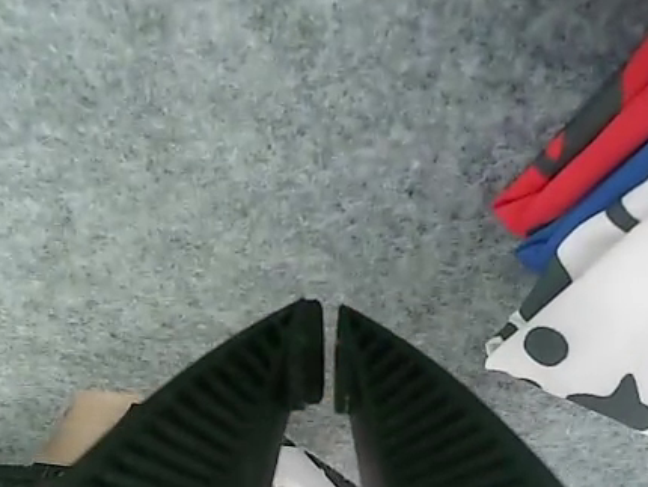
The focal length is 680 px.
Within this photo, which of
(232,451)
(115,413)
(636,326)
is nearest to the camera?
(232,451)

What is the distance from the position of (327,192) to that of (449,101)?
0.041 m

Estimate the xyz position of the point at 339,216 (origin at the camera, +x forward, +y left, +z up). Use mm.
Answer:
(183, -4, 7)

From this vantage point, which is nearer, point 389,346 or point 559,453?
point 389,346

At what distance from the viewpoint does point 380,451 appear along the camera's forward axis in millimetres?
96

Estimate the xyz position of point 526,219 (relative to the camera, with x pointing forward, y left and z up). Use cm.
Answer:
(16.1, -4.9, 0.6)

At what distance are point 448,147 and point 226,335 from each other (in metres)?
0.100

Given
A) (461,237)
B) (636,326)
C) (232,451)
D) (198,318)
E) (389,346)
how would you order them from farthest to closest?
1. (198,318)
2. (461,237)
3. (636,326)
4. (389,346)
5. (232,451)

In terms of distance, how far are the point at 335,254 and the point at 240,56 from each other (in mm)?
62

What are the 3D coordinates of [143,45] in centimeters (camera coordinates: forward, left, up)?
(16.0, 4.2, 4.6)

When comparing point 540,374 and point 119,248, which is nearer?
point 540,374

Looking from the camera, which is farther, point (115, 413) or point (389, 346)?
point (115, 413)

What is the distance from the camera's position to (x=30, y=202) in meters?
0.198

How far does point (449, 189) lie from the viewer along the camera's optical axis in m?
0.172

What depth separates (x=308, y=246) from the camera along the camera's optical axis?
7.56 inches

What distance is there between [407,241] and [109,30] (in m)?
0.091

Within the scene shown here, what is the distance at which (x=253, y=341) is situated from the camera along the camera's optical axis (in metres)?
0.119

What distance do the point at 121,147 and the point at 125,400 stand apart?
113 mm

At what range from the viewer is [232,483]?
0.300 ft

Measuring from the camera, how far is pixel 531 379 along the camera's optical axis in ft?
0.521

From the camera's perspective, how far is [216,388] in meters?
0.107

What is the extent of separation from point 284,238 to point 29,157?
71 mm

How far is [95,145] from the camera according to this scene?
182 mm
